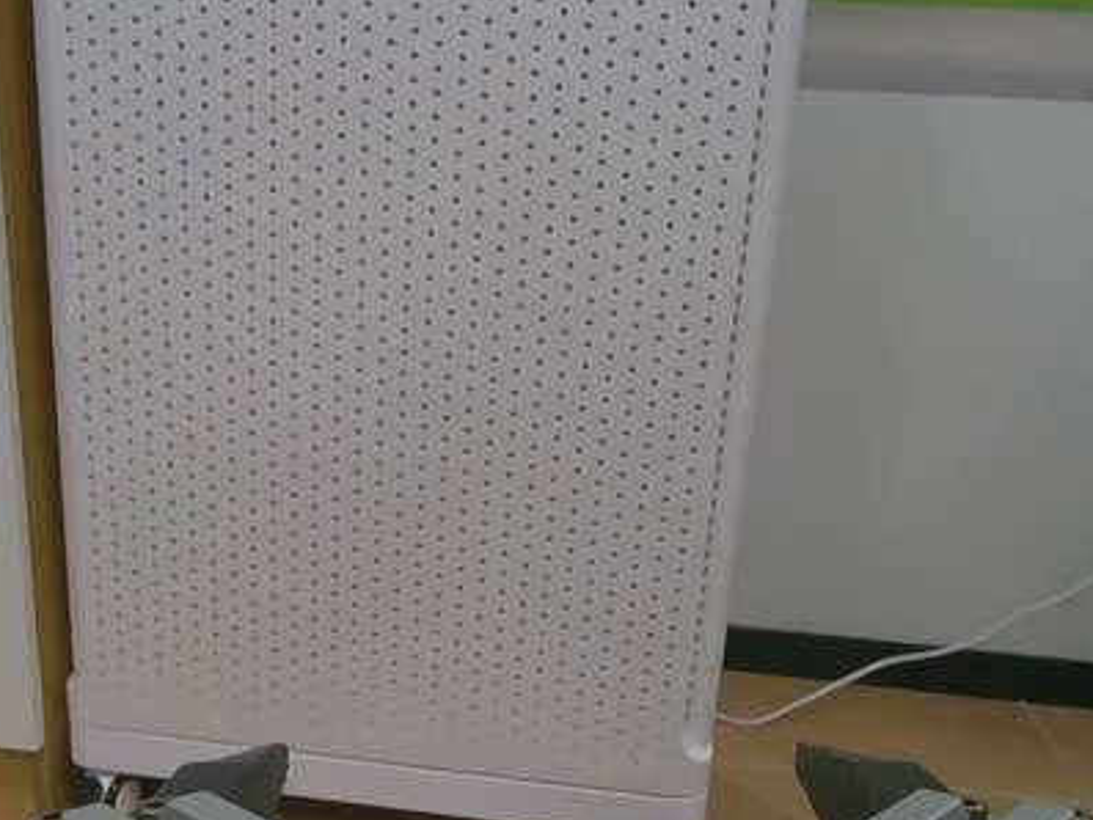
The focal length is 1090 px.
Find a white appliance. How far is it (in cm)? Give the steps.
Position in the image: (414, 122)
Endpoints: (56, 339), (758, 339)
Apparent size = 758 - 56 = 702 px
Actual size ≈ 54.1 cm
Depth = focal length * actual size / apparent size = 1090 * 54.1 / 702 = 84.0 cm
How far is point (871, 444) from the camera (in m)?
1.28
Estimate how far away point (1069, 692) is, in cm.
132.4
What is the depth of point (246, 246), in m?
0.81
